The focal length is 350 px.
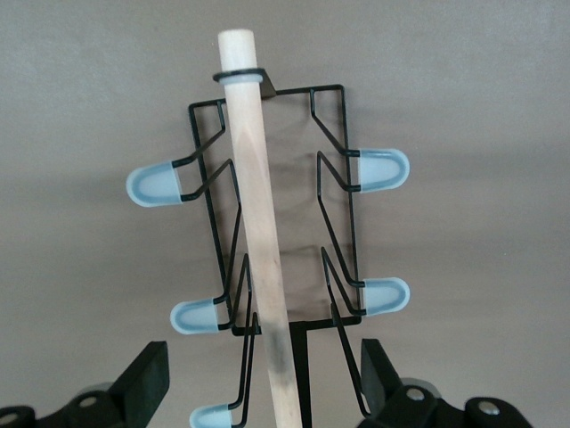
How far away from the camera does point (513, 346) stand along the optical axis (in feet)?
1.183

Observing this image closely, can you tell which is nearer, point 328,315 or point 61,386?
point 328,315

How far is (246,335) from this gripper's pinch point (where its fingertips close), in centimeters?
19.2

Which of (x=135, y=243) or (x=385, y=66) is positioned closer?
(x=385, y=66)

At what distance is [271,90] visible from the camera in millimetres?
275

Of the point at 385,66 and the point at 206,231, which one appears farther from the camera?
the point at 206,231

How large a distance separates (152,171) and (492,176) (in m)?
0.288

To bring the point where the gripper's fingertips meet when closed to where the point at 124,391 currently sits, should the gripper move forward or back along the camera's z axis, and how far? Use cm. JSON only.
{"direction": "back", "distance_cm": 5.0}

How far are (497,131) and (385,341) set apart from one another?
8.93 inches

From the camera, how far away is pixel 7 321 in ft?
1.158

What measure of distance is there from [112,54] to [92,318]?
25.4cm

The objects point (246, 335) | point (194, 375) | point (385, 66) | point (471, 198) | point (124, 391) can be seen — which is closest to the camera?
point (124, 391)

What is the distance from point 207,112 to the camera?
29.2 cm

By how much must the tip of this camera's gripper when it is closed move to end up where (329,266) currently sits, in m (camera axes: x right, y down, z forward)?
(0.050, -0.016, 0.168)

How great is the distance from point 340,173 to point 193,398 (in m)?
0.294

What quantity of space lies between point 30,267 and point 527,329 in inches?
19.90

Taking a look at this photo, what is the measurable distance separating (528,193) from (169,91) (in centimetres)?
33.0

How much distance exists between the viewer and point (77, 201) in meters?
0.316

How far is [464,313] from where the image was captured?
1.144ft

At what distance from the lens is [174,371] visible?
0.371m

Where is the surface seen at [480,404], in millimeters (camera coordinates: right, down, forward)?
(56, 54, 99)

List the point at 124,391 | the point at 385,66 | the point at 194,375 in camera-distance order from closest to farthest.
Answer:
the point at 124,391 < the point at 385,66 < the point at 194,375

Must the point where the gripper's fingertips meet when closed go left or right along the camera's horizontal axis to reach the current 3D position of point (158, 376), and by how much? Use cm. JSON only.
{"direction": "left", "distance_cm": 4.3}

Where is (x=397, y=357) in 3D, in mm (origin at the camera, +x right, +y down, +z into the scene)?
(117, 148, 365)

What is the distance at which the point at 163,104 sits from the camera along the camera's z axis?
29.0 cm

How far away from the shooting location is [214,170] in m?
0.307

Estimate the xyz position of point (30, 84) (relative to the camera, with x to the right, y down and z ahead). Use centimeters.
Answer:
(-21.4, -11.1, 28.6)
